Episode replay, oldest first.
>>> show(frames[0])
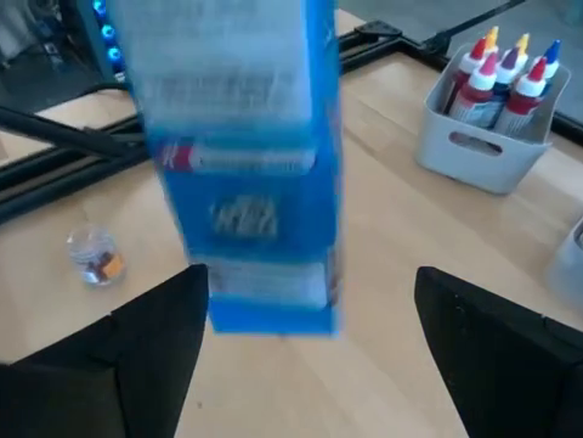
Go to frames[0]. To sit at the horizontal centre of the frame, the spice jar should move right.
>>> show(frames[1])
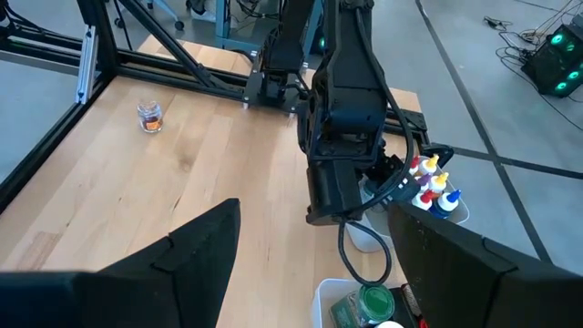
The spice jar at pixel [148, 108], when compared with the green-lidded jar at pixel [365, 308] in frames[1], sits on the left.
